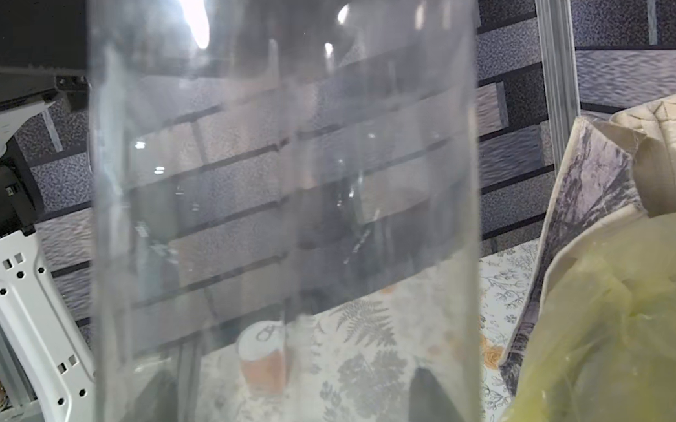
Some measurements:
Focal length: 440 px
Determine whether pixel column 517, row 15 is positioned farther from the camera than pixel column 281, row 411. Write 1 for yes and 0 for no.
1
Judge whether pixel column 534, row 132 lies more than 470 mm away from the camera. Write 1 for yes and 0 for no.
1
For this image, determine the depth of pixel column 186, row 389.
63 mm.
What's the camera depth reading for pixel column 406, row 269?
64 mm.
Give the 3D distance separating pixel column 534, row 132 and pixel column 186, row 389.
866 mm.
